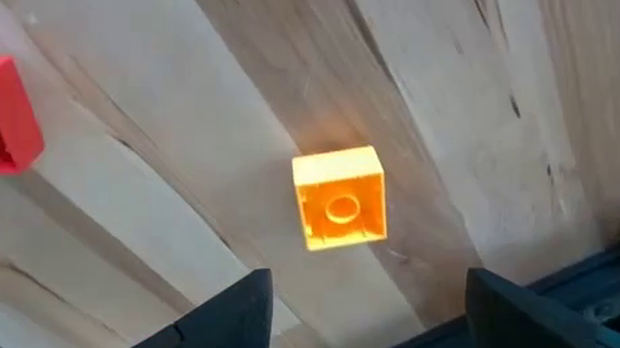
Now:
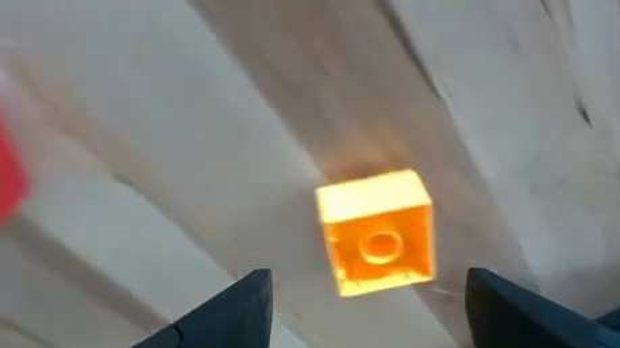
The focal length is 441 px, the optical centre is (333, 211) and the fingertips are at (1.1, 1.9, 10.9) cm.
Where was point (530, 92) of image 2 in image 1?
[471, 88]
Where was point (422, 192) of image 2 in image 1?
[377, 164]
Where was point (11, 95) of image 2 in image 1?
[35, 63]
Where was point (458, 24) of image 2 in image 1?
[413, 29]
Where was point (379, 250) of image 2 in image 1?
[341, 212]
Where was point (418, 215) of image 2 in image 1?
[373, 183]
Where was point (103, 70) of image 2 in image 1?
[113, 46]
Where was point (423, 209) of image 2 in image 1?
[378, 179]
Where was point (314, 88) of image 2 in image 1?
[292, 73]
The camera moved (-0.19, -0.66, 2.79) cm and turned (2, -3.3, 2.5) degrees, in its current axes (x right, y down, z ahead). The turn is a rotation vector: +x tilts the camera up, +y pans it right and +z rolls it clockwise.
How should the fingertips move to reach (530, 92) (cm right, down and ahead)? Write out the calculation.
Same point in image 1: (471, 88)
Lens distortion: small
Corrected for the turn = (471, 88) rotated by (-2, 3.3, -2.5) degrees = (493, 96)
Disparity in x = 493 - 530 = -37 px
Pixels from centre = 493 - 333 = 160 px
Depth = (focal length * move right - pixels from centre * move ahead) / disparity = (441 * (-0.19) - 160 * 2.79) / (-37) = (-83.79 - 446.4) / (-37) = -530.19 / (-37) = 14.3 cm
Right of the camera = (x - centre x) * depth / focal length = (530 - 333) * 14.3 / 441 = 6.4 cm
Down from the camera = (y - centre y) * depth / focal length = (92 - 211) * 14.3 / 441 = -3.9 cm
From the fingertips = (right, down, depth) - fingertips = (6.4, -3.9, 14.3) - (1.1, 1.9, 10.9) = (5.3, -5.8, 3.4) cm
Between the fingers? no
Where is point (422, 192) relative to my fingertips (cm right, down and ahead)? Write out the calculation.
Same point in image 1: (377, 164)
Lens distortion: small
Corrected for the turn = (377, 164) rotated by (-2, 3.3, -2.5) degrees = (401, 177)
Disparity in x = 401 - 422 = -21 px
Pixels from centre = 401 - 333 = 68 px
Depth = (focal length * move right - pixels from centre * move ahead) / disparity = (441 * (-0.19) - 68 * 2.79) / (-21) = (-83.79 - 189.72) / (-21) = -273.51 / (-21) = 13.0 cm
Right of the camera = (x - centre x) * depth / focal length = (422 - 333) * 13.0 / 441 = 2.6 cm
Down from the camera = (y - centre y) * depth / focal length = (192 - 211) * 13.0 / 441 = -0.6 cm
From the fingertips = (right, down, depth) - fingertips = (2.6, -0.6, 13.0) - (1.1, 1.9, 10.9) = (1.5, -2.5, 2.1) cm
Between the fingers? no
